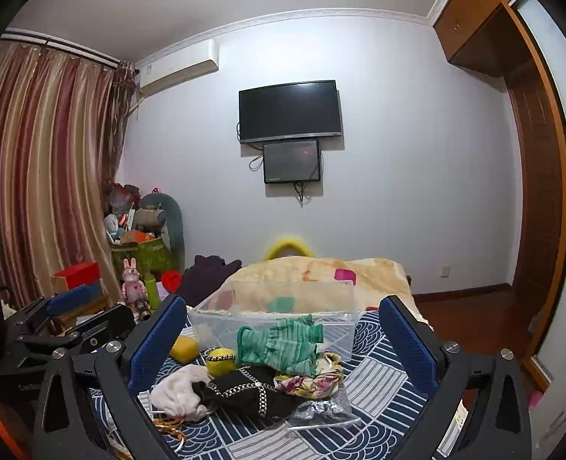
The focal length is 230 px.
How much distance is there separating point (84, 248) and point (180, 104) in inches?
57.10

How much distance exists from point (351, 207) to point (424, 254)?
27.03 inches

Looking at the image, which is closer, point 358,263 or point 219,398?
point 219,398

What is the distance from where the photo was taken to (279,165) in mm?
1532

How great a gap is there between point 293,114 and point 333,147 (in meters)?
0.358

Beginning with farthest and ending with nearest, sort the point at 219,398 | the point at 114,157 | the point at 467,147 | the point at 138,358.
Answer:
1. the point at 114,157
2. the point at 467,147
3. the point at 219,398
4. the point at 138,358

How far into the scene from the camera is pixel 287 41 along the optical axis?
1409 millimetres

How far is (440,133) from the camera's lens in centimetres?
132.7

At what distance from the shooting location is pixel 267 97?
1467 millimetres

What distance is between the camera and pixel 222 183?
1710mm

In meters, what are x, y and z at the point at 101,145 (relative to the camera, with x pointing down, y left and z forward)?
(-0.779, 1.638, 1.500)

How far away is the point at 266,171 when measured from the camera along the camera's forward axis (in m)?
1.557

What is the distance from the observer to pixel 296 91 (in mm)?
1422

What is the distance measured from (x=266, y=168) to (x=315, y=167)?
33.9 centimetres

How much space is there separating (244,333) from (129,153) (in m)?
2.327

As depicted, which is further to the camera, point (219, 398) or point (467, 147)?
point (467, 147)

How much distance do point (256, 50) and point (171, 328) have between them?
80.89 inches

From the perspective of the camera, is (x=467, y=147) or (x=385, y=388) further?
(x=467, y=147)

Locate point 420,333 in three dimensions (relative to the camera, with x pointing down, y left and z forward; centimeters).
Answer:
(4.2, -5.7, 7.5)

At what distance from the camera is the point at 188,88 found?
1.620 meters

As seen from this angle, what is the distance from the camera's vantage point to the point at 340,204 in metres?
1.576

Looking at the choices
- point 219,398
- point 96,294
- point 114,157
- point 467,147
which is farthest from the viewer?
point 114,157

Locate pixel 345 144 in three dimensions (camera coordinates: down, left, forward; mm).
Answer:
(-601, -435, 1495)
